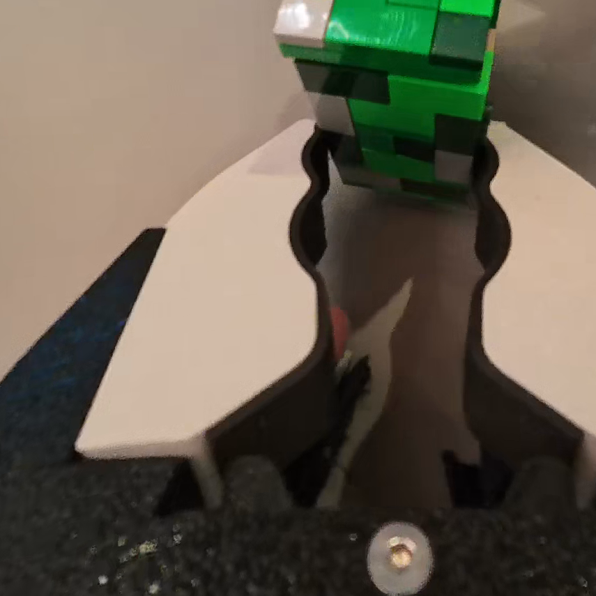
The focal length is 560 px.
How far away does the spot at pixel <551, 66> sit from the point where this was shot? The depth is 156 mm.
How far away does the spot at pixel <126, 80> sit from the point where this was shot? The depth is 173 mm.
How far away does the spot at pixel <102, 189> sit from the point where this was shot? The depth is 167 mm.
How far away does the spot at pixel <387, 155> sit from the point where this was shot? The depth is 116 mm.
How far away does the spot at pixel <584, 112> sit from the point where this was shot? The depth is 152 mm.
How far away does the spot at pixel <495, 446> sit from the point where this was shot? The depth is 78 mm.
